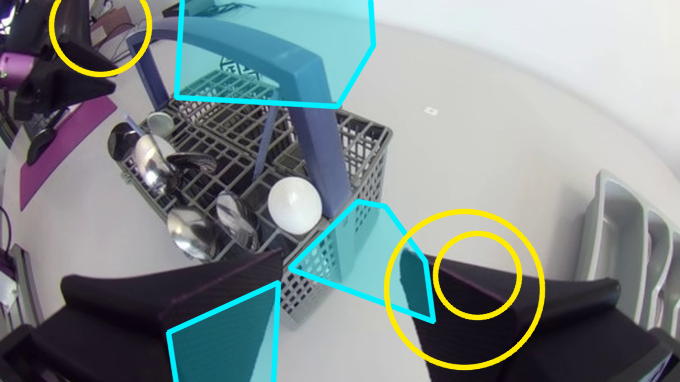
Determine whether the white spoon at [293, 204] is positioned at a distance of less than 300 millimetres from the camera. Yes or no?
yes
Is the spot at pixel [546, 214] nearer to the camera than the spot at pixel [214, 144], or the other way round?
spot at pixel [214, 144]
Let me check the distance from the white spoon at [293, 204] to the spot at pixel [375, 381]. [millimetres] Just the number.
172
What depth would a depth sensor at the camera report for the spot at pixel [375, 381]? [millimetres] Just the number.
202
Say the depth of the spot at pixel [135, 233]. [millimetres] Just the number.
299
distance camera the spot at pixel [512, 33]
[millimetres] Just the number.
451
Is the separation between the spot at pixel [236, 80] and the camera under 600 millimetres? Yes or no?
yes
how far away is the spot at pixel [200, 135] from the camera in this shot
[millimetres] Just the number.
216
